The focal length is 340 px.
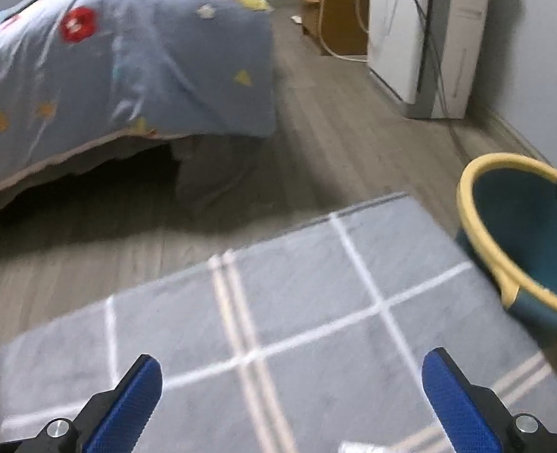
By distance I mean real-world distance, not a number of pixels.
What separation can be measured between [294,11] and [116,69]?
7.811 feet

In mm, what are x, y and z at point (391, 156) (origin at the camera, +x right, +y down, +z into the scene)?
(290, -188, 827)

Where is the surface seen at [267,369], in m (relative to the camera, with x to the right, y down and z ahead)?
(-0.009, 0.114, 0.253)

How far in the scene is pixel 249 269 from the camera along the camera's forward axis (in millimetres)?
320

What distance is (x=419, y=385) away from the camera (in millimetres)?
229

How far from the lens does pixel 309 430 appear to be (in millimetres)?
216

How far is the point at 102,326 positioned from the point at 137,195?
559 millimetres

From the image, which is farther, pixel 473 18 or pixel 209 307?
pixel 473 18

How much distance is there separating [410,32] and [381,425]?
0.977 metres

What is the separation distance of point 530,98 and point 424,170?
41.5 cm

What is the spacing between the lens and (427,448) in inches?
7.58

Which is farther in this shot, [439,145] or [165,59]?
[439,145]

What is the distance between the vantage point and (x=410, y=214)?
35.1 centimetres

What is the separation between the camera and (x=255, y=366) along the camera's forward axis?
256 mm

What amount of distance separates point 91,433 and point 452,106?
115.1cm

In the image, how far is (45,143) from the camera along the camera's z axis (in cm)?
56.0

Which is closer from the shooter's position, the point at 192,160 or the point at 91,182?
the point at 192,160

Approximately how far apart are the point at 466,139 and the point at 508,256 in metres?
0.562

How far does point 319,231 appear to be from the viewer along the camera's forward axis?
1.131ft

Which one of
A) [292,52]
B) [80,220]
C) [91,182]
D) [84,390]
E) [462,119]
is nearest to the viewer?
[84,390]

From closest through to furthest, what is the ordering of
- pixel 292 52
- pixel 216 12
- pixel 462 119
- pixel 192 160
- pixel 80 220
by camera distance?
pixel 216 12 < pixel 192 160 < pixel 80 220 < pixel 462 119 < pixel 292 52

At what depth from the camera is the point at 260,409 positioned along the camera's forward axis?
231 mm

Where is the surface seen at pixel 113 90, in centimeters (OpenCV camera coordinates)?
(-30.0, -25.5, 52.7)
